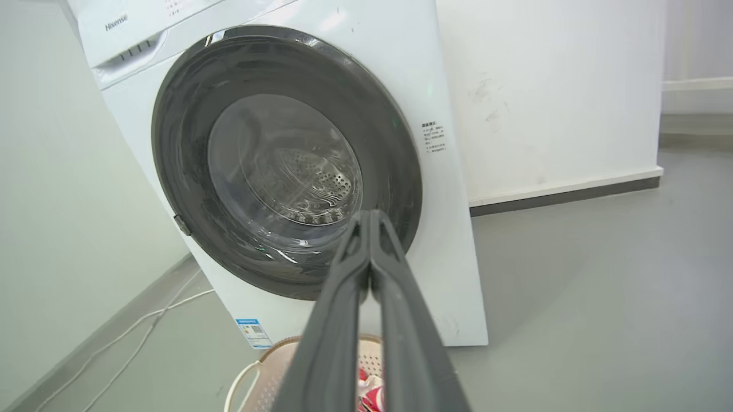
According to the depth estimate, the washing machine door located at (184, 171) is 52 cm from the camera.
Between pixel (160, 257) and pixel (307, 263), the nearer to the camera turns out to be pixel (307, 263).
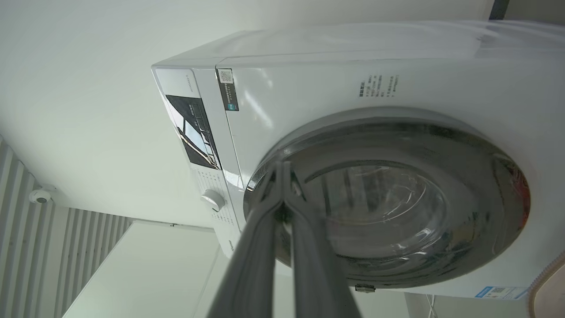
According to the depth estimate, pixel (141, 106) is 114 cm from the camera.
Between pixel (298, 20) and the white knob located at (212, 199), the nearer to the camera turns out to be the white knob located at (212, 199).
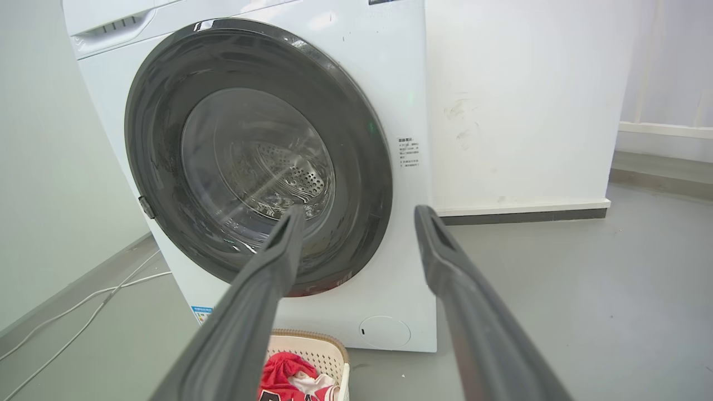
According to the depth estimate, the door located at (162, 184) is 52 cm from the camera.
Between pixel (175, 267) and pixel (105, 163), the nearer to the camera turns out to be pixel (175, 267).
